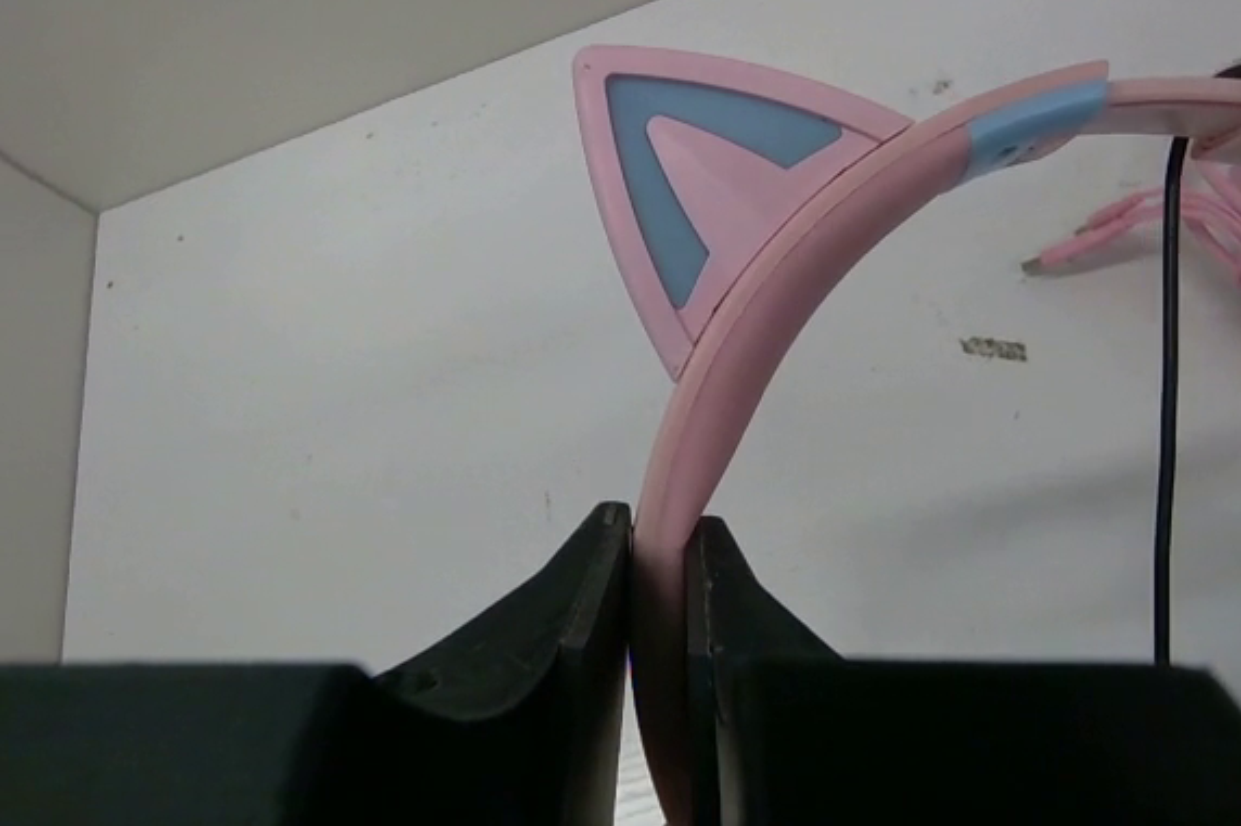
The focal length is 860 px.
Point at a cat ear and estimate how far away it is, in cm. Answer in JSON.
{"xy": [706, 146], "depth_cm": 12.9}
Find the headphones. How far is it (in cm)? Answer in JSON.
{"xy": [749, 183], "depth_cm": 12.9}
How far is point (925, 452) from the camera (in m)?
0.408
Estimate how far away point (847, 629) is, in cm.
38.8
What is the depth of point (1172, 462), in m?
0.376
